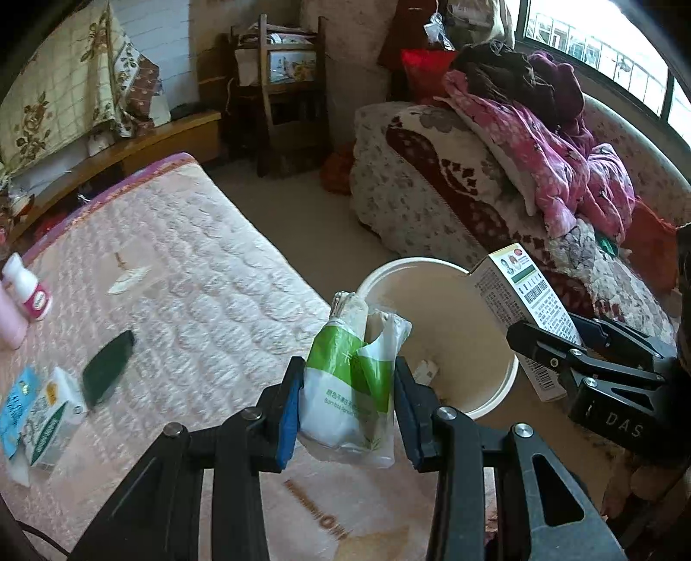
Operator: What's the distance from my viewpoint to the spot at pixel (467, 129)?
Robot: 54.2 cm.
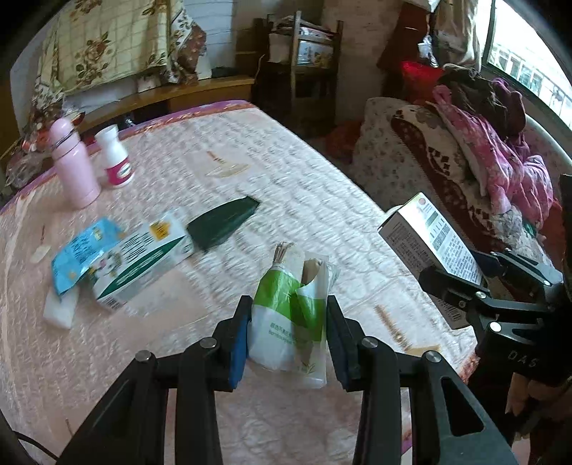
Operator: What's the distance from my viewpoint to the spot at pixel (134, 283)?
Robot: 17.7 cm.
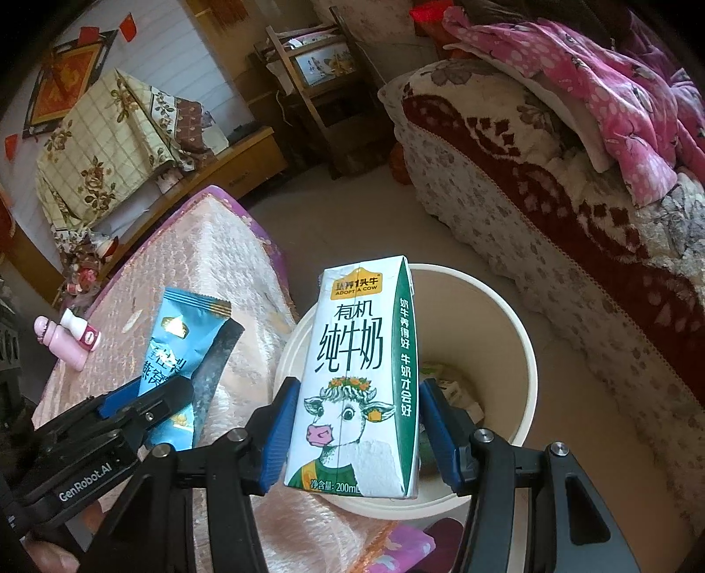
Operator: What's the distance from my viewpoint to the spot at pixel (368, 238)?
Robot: 93.2 cm.
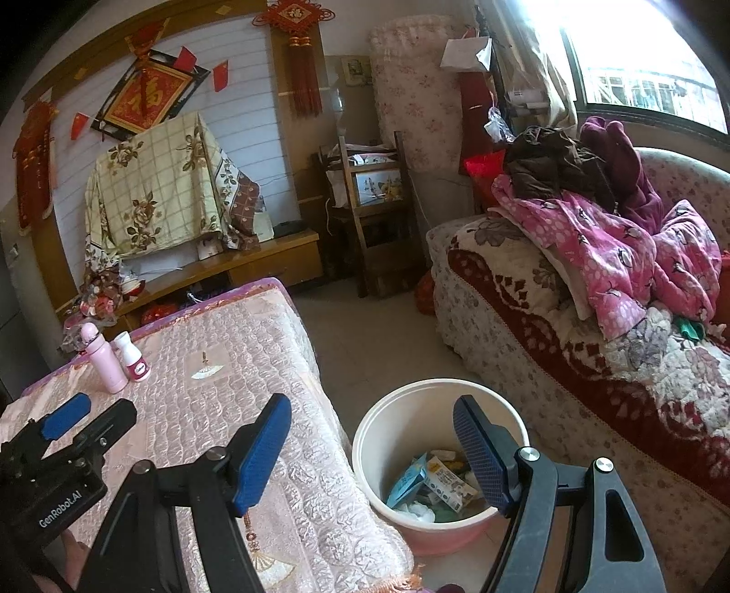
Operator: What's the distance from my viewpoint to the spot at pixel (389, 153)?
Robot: 133.3 cm.
